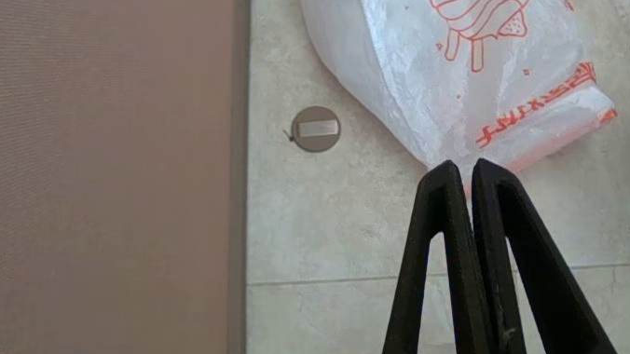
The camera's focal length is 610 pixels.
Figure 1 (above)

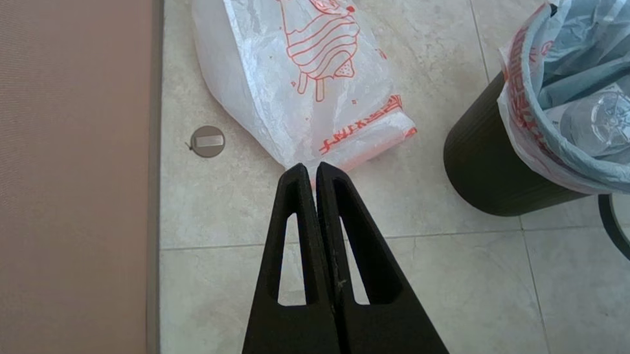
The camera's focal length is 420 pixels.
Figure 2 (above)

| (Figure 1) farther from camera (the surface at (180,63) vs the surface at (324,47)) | the surface at (324,47) |
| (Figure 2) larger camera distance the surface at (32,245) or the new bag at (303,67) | the new bag at (303,67) |
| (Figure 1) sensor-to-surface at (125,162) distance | 45.0 cm |
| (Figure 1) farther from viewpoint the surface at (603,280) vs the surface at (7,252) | the surface at (603,280) |
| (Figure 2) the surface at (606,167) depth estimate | 47.8 cm |
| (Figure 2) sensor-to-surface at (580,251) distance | 74.3 cm |
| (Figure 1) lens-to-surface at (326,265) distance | 67.7 cm |
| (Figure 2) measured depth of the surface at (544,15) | 52.8 cm |
